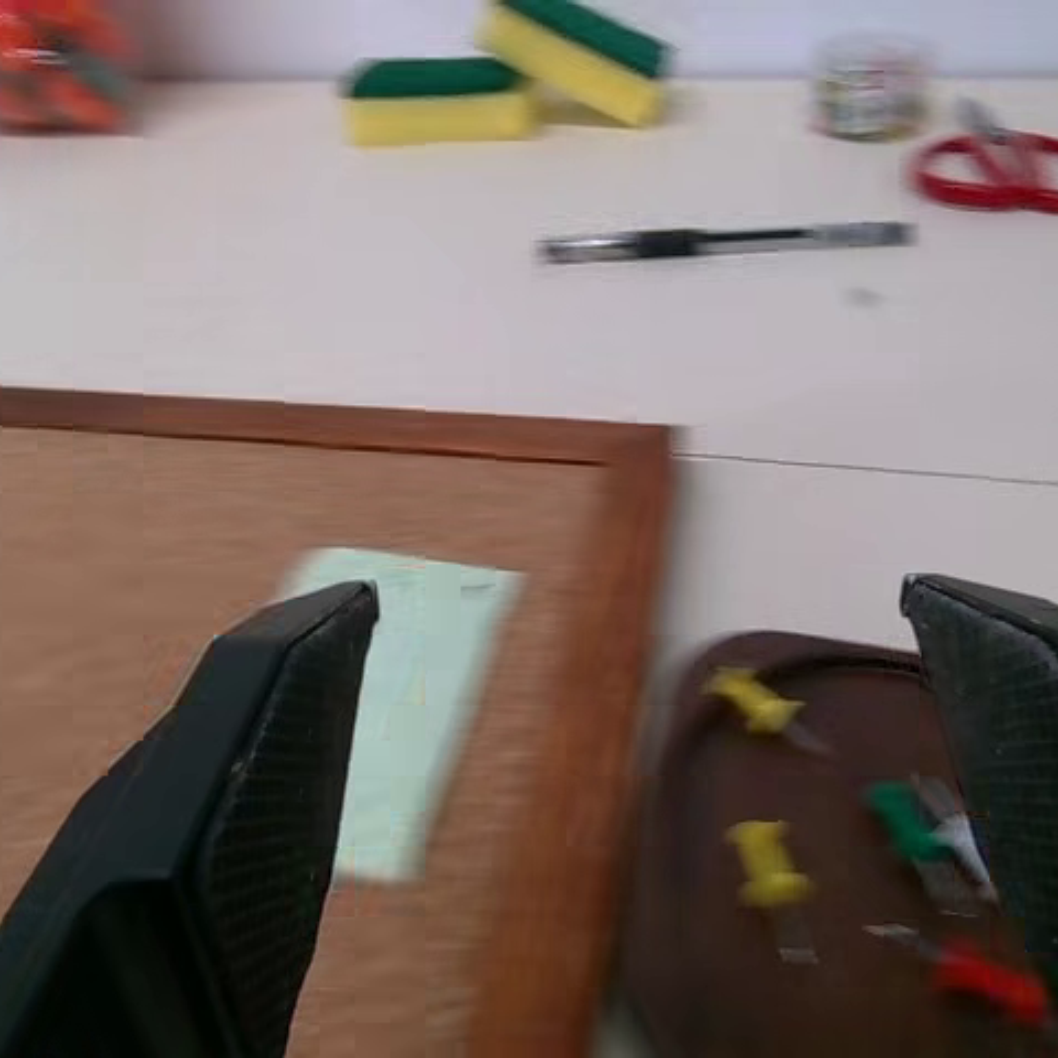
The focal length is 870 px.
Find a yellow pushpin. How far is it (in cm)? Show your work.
Pixel: (765, 710)
Opposite edges: (710, 676), (830, 750)
Span in pixels = sqrt((830 - 710)^2 + (750 - 676)^2) = 141 px
Real span ≈ 2.7 cm
Distance = focal length * real span / span in pixels = 870 * 2.7 / 141 = 16.7 cm
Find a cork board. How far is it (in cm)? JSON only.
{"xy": [65, 541], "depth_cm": 22.4}
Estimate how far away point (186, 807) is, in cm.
6.0
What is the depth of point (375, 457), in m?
0.244
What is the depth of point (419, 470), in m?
0.238
